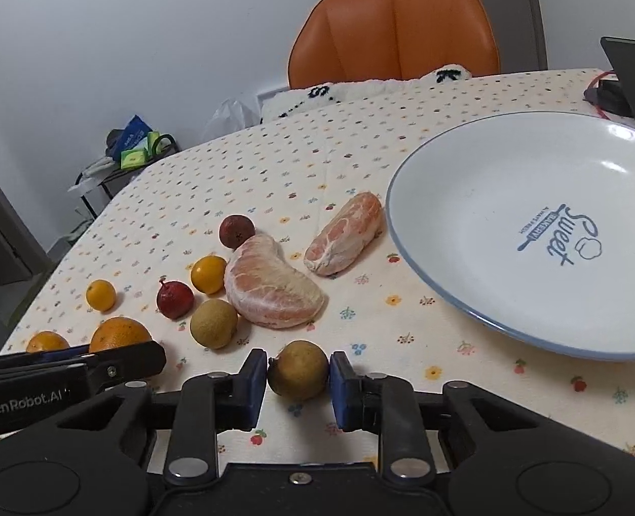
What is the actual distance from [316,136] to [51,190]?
2.545 metres

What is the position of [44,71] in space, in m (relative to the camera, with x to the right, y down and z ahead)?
(-1.561, -1.101, 1.570)

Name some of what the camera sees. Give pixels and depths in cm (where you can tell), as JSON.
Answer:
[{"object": "small brown-yellow round fruit", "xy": [298, 370], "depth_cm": 13.7}, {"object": "white blue-rimmed plate", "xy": [466, 217], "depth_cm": 21.9}, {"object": "phone stand", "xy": [633, 80]}]

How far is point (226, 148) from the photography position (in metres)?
0.486

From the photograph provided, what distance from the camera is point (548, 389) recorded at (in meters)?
0.131

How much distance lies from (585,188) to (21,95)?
2.662m

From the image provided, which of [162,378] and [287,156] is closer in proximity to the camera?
[162,378]

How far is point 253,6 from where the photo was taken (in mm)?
1400

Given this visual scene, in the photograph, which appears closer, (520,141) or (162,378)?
(162,378)

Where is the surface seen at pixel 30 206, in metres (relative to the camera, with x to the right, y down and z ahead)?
(-2.097, -0.400, 2.171)

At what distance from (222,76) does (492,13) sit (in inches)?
51.02

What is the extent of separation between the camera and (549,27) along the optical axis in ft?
3.919

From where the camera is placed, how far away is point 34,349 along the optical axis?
208mm

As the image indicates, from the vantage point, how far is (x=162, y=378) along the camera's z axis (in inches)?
7.93

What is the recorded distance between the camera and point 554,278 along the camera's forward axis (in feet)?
0.548

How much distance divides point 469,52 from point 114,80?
181.3 centimetres

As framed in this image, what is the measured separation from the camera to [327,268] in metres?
0.223

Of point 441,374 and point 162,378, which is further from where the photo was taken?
point 162,378
